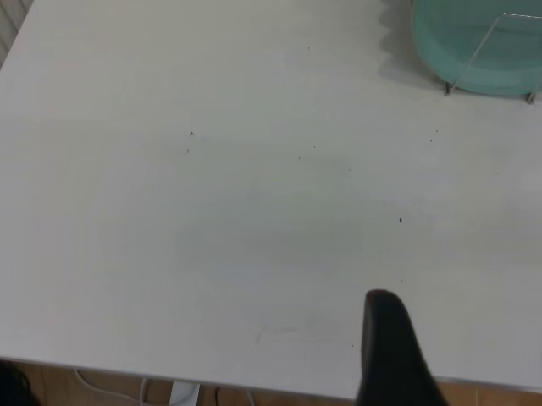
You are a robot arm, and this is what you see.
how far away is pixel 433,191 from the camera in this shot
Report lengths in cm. About 47.8 cm.
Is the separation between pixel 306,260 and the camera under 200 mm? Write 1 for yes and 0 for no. 0
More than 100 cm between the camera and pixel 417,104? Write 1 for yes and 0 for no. 0
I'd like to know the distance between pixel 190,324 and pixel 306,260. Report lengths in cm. They're about 11.0 cm apart.
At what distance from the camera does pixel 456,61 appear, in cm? About 54.0 cm.
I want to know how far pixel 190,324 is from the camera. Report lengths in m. Looks like 0.421 m.
